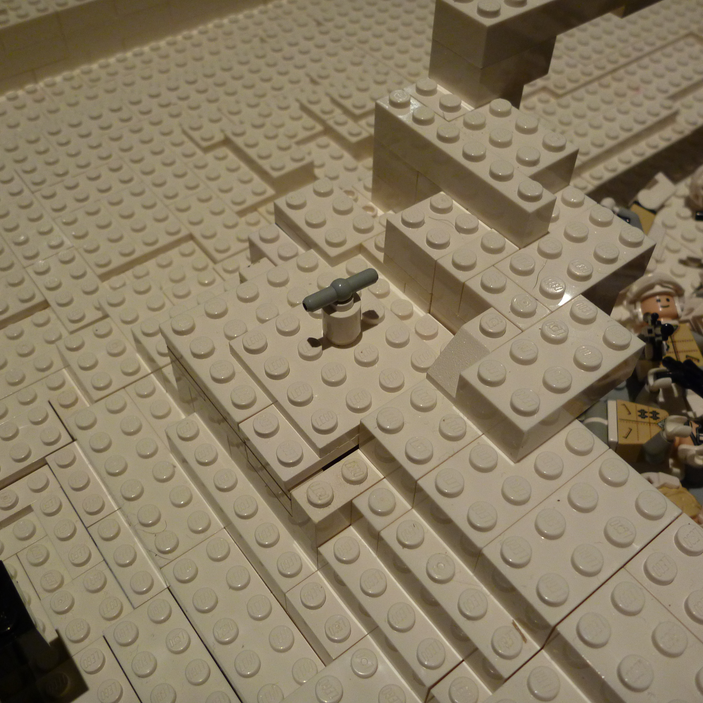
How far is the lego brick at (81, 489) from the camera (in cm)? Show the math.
Opposite edges: (60, 449), (102, 517)
Real size ≈ 2.0 cm
Apparent size = √((102 − 60)² + (517 − 449)²) = 80 px
Focal length ≈ 760 px
Distance = focal length × real size ÷ apparent size = 760 × 2.0 ÷ 80 = 19.0 cm
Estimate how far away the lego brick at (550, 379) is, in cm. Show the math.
Opposite edges: (476, 426), (613, 320)
Real size ≈ 3.2 cm
Apparent size = √((613 − 476)² + (426 − 320)²) = 173 px
Distance = focal length × real size ÷ apparent size = 760 × 3.2 ÷ 173 = 14.1 cm
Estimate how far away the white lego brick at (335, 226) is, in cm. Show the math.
Opposite edges: (280, 198), (358, 252)
Real size ≈ 2.3 cm
Apparent size = √((358 − 280)² + (252 − 198)²) = 95 px
Distance = focal length × real size ÷ apparent size = 760 × 2.3 ÷ 95 = 18.4 cm
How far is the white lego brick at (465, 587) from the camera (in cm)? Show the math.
Opposite edges: (392, 523), (521, 665)
Real size ≈ 3.4 cm
Apparent size = √((521 − 392)² + (665 − 523)²) = 192 px
Distance = focal length × real size ÷ apparent size = 760 × 3.4 ÷ 192 = 13.5 cm
